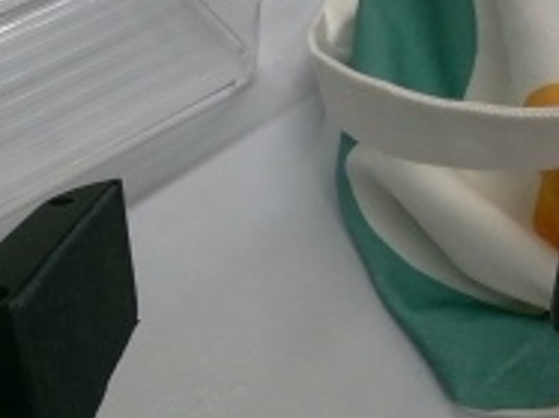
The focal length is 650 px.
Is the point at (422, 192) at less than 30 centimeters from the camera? yes
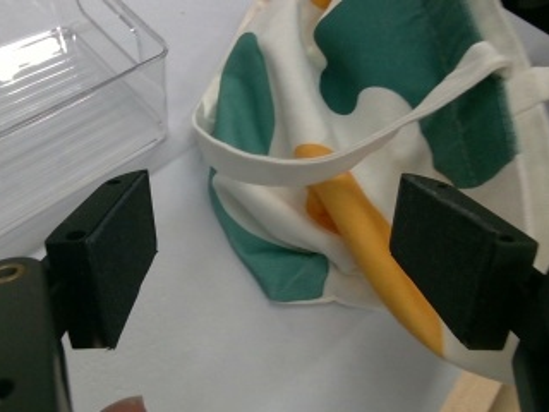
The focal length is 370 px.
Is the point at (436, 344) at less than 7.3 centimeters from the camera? no
